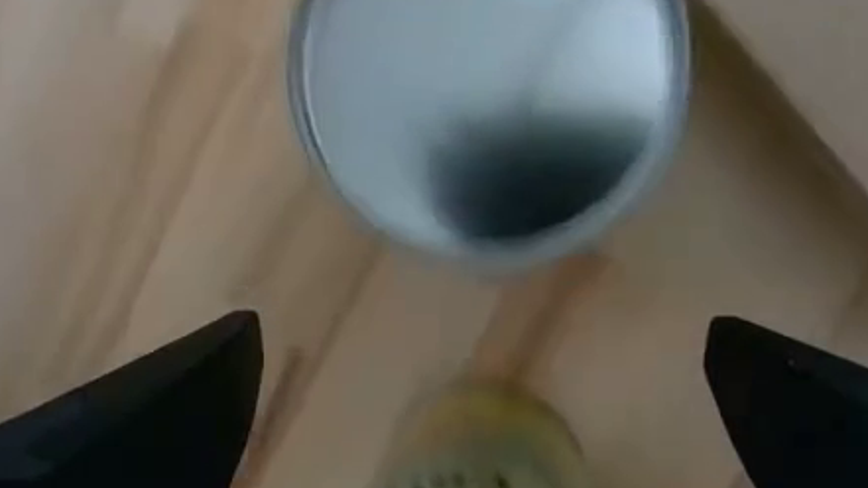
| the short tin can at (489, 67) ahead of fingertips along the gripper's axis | 12 millimeters. |
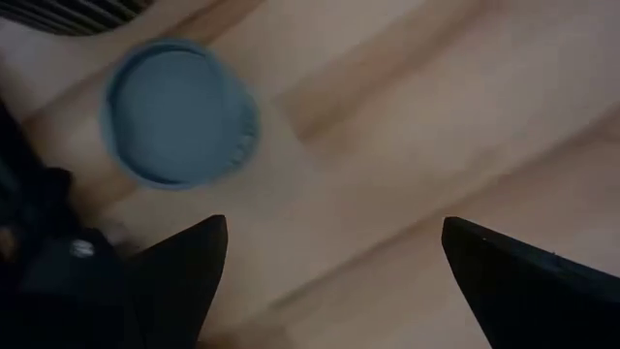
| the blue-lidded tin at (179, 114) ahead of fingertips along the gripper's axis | 41 millimeters. |
